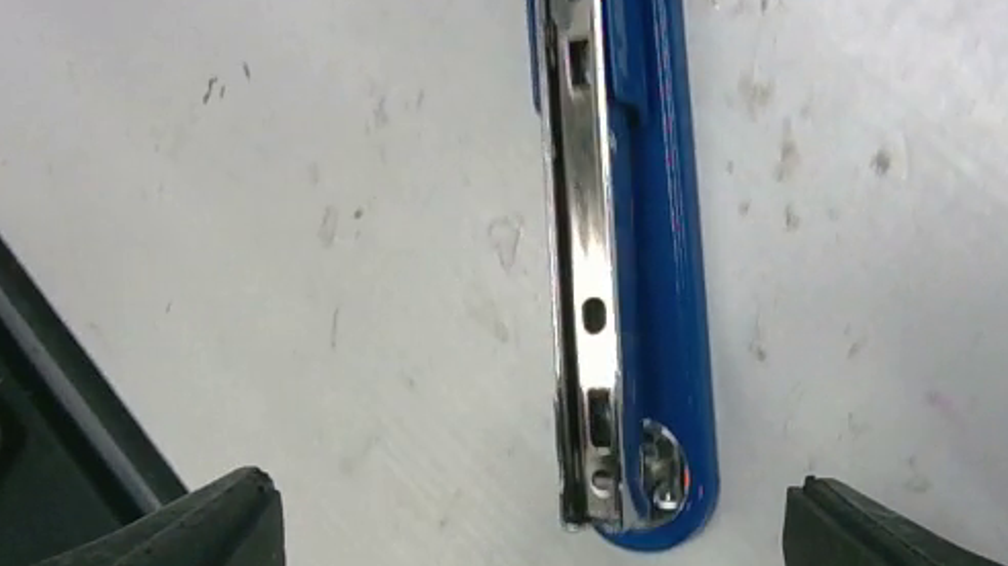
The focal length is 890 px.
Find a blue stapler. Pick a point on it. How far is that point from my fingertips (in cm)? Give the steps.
Where the fingertips would meet: at (532, 487), depth ≈ 14.9 cm
Blue stapler: at (638, 460), depth ≈ 20.5 cm
Forward = object depth - fingertip depth = 20.5 - 14.9 = 5.6 cm
Right of the fingertips ≈ 2.3 cm
Down from the fingertips ≈ 0.1 cm
Distance = √(forward² + right² + down²) = √(5.6² + 2.3² + 0.1²) = 6.1 cm
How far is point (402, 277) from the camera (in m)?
0.254
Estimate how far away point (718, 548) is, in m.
0.223
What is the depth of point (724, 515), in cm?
22.1
